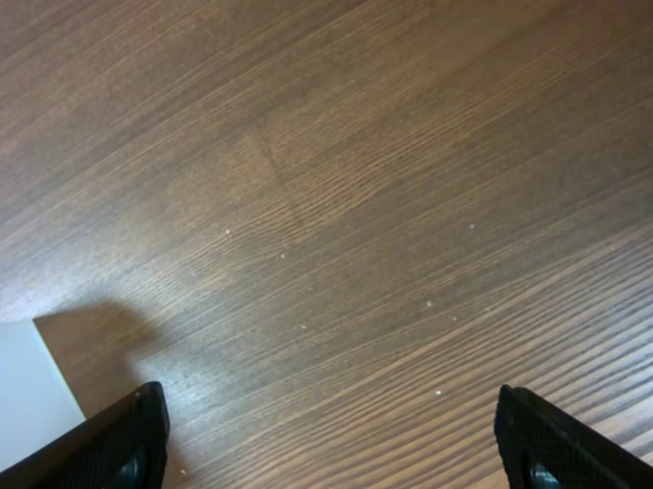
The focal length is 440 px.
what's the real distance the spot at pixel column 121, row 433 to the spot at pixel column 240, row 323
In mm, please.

292 mm

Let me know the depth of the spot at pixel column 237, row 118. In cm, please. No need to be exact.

37 cm

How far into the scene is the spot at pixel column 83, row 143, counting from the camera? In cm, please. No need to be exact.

39 cm

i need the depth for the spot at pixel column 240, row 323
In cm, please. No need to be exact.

36 cm

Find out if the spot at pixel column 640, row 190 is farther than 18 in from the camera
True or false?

false

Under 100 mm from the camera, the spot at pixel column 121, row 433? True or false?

true

